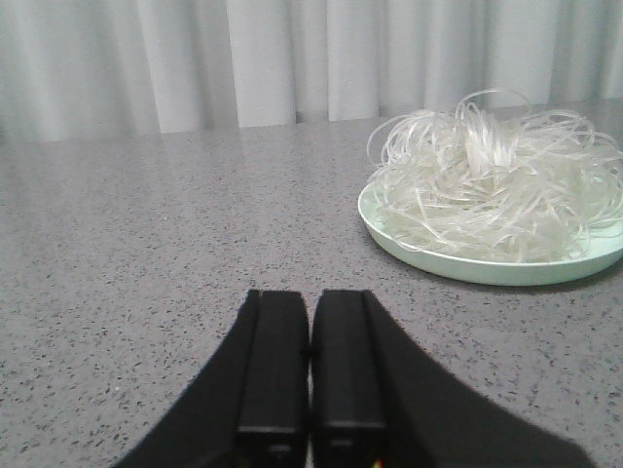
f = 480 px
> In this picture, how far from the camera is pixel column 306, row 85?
27.9 inches from the camera.
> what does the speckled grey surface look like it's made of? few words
granite or similar speckled stone
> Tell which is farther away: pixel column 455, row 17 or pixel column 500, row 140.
My answer is pixel column 455, row 17.
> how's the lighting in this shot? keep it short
fairly even, no harsh shadows
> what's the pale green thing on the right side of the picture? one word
plate
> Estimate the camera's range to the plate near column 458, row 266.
It's 10.6 inches away.
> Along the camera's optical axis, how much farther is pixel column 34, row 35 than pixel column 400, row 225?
Pixel column 34, row 35 sits 13.7 inches further back.
